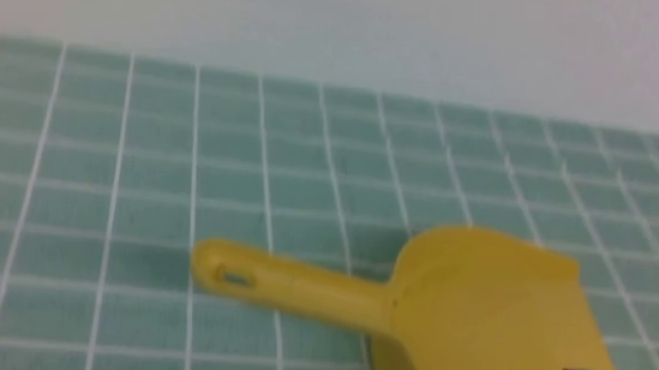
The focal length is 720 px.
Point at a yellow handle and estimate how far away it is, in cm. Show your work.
Pixel: (232, 269)
Edge pixels: (286, 310), (299, 261)
Span in pixels = √((299 - 286)² + (310 - 261)²) = 51 px
True span ≈ 2.7 cm
Depth = focal length · true span / span in pixels = 720 · 2.7 / 51 = 38.1 cm
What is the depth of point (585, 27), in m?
0.597
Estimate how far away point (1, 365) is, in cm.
36.7
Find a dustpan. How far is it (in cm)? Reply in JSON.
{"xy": [480, 305], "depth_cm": 46.3}
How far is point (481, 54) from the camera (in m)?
0.611
